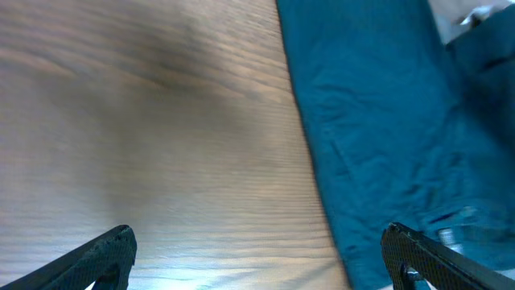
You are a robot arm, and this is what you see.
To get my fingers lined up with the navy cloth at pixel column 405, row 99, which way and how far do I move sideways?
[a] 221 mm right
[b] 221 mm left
[a] 221 mm right
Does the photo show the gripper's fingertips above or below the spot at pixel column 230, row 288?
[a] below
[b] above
[b] above
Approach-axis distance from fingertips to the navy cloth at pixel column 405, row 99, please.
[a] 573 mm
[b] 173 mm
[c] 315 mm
[c] 315 mm
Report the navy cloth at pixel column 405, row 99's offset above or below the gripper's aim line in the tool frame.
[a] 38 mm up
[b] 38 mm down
[b] 38 mm down
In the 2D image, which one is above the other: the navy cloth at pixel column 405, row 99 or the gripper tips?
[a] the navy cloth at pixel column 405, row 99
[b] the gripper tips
[a] the navy cloth at pixel column 405, row 99
